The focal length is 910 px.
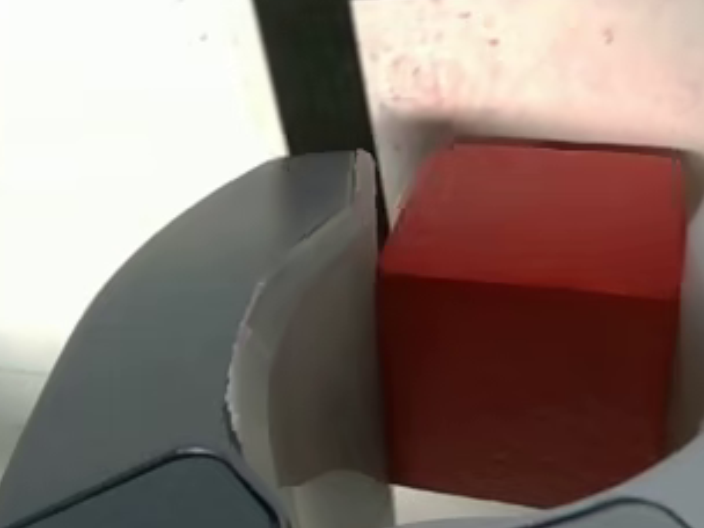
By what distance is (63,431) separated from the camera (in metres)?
0.081

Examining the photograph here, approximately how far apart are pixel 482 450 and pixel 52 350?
13.8cm

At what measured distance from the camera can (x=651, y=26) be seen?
0.137 meters

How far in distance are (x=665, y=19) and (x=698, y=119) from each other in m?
0.017

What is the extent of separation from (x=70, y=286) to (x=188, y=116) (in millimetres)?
62

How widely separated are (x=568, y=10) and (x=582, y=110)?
17 mm

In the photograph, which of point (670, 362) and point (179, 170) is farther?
point (179, 170)

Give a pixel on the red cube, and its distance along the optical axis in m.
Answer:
(531, 316), 0.116 m

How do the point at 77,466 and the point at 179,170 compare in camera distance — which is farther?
the point at 179,170

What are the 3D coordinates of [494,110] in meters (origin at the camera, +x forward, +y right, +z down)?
(0.153, 0.024, -0.026)

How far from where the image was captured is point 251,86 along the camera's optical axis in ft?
0.545

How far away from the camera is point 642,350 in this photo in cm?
11.3

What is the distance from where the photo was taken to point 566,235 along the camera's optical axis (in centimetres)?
12.3

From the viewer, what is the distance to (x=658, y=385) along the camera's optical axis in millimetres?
114

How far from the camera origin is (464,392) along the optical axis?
0.407ft

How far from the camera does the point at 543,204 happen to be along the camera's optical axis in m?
0.130

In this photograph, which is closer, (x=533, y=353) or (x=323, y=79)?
(x=533, y=353)

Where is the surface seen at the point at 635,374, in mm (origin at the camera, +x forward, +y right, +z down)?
(114, 36, 14)
